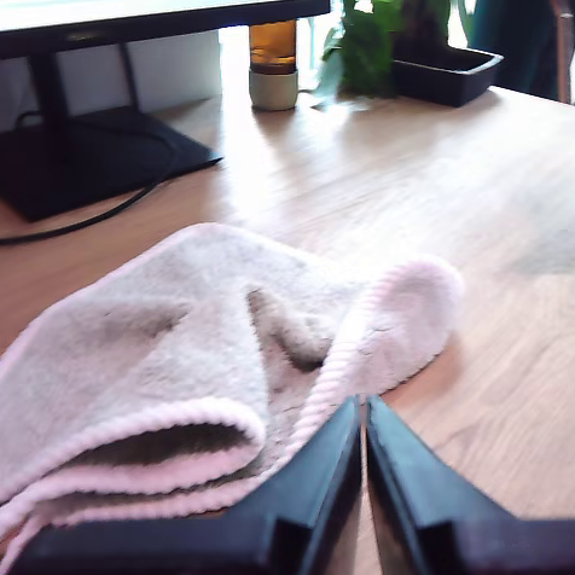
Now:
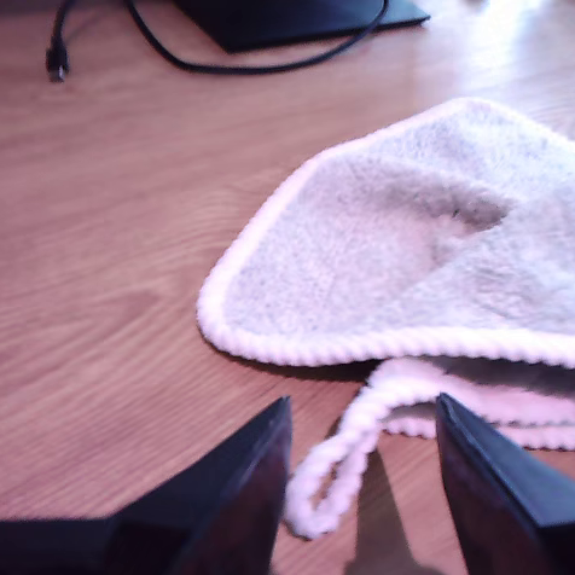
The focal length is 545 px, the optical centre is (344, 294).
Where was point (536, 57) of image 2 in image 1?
[316, 174]
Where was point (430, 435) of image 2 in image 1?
hidden
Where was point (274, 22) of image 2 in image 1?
[73, 188]
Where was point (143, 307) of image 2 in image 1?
out of view
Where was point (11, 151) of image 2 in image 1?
out of view
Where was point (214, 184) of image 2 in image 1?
out of view
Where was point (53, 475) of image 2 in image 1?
out of view
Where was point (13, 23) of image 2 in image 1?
out of view
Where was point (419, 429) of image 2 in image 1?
hidden
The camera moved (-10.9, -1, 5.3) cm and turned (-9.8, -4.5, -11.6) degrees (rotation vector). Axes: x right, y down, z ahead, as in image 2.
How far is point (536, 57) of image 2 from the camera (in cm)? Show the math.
Match in image 1: (316, 174)
Lens distortion: small
With the camera's turn undone = (316, 174) rotated by (9.8, 4.5, 11.6) degrees = (394, 73)
Parallax in x = 394 − 536 = -142 px
Pixels from centre = 394 − 344 = 50 px
Depth = (focal length × move right − pixels from centre × move ahead) ÷ parallax = (545 × (-10.9) − 50 × 5.3) ÷ (-142) = (-5940.5 − 265) ÷ (-142) = -6205.5 ÷ (-142) = 43.7 cm
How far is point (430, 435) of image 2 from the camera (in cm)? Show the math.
Match in image 1: hidden, so can't triangulate
Depth by eye ≈ 18.9 cm
